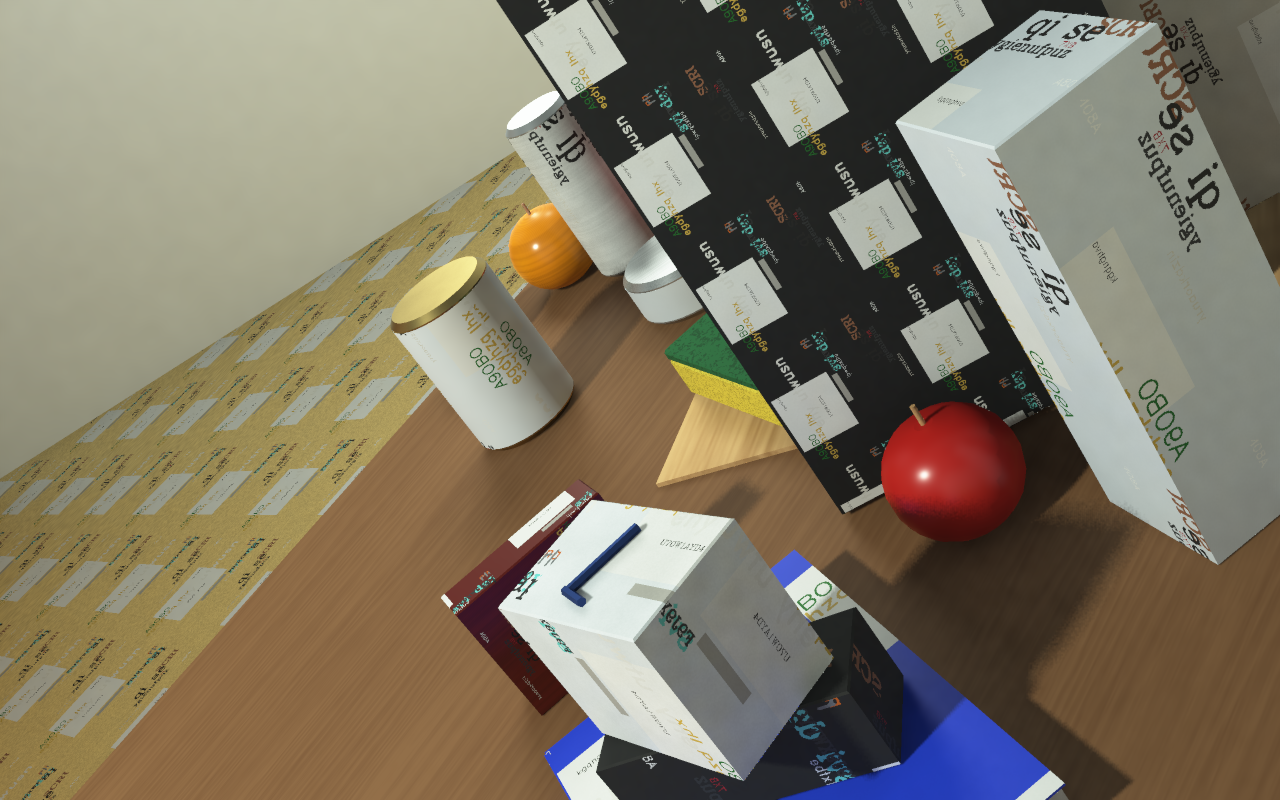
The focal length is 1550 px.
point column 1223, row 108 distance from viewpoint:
71.5 cm.
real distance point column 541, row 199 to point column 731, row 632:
332.0 cm.
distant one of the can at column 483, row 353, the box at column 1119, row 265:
The can.
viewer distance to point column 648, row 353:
100.1 cm.
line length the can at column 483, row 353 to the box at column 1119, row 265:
51.4 cm.
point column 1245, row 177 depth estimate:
73.2 cm.
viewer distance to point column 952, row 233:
66.4 cm.
